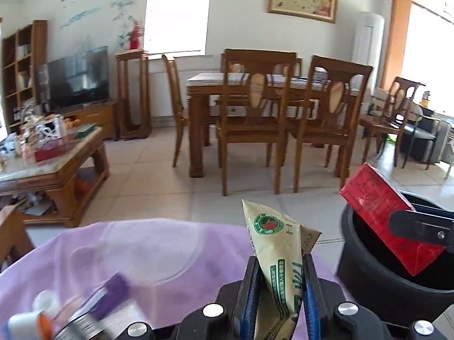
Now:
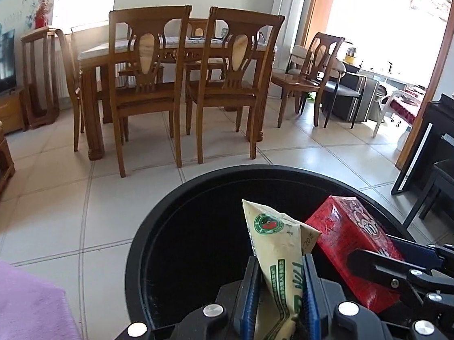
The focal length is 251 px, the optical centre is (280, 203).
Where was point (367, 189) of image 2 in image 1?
hidden
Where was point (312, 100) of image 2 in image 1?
[391, 142]
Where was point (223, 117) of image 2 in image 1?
[313, 152]
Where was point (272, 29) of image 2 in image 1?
[363, 77]
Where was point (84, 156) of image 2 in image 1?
[183, 172]
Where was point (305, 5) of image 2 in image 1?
[382, 48]
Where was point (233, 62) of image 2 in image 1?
[330, 104]
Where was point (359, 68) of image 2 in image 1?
[434, 111]
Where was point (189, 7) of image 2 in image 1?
[294, 54]
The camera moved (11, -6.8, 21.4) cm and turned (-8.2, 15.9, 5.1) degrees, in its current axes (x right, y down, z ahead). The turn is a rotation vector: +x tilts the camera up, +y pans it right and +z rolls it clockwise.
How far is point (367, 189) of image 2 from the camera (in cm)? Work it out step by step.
Same point in image 1: hidden, so can't triangulate
Depth ≈ 177.0 cm
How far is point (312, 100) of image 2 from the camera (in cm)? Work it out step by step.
Same point in image 1: (391, 142)
Lens distortion: too large to triangulate
Depth ≈ 297.5 cm
